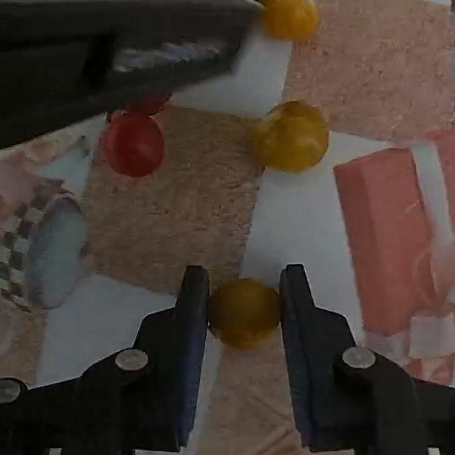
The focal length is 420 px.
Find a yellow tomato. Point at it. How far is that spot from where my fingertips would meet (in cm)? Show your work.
Where the fingertips would meet: pixel (244, 289), depth: about 12.9 cm
Yellow tomato: pixel (291, 137), depth: about 12.6 cm
Forward = object depth - fingertip depth = 12.6 - 12.9 = -0.3 cm
Right of the fingertips: about 1.4 cm
Down from the fingertips: about -4.7 cm
Total distance = sqrt(forward^2 + right^2 + down^2) = sqrt((-0.3)^2 + 1.4^2 + (-4.7)^2) = 4.9 cm
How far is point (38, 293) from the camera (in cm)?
14.0
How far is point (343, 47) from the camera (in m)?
0.150
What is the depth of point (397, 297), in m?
0.125
